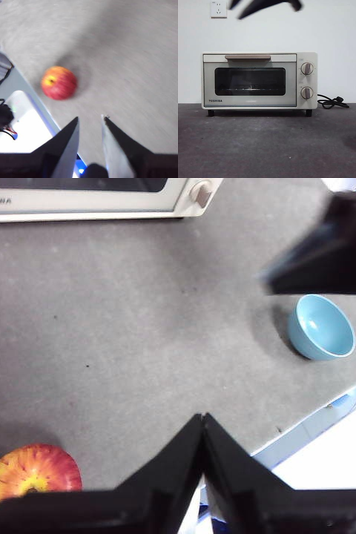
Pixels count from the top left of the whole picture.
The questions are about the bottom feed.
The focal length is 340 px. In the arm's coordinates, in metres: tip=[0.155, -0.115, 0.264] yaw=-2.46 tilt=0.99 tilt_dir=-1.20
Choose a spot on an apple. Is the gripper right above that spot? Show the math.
Apple: pixel (31, 474)
Going straight down, the gripper lands at: (89, 519)
Offset right in the picture ≈ -0.058 m
Offset up in the picture ≈ 0.022 m
Picture right, in the arm's axes = (cos(yaw), sin(yaw)) = (cos(-2.46), sin(-2.46)) = (-0.777, -0.630)
Picture up, in the arm's axes = (-sin(yaw), cos(yaw)) = (0.630, -0.777)
Move = offset right × picture right + offset up × picture up = -0.058 × (-0.777, -0.630) + 0.022 × (0.630, -0.777) = (0.059, 0.019) m
New position = tip + move = (0.155, -0.115) + (0.059, 0.019) = (0.214, -0.096) m
Distance to move = √(0.059² + 0.019²) = 0.062 m
Lined up (within 0.02 m)? 0.062 ≥ 0.02, so no
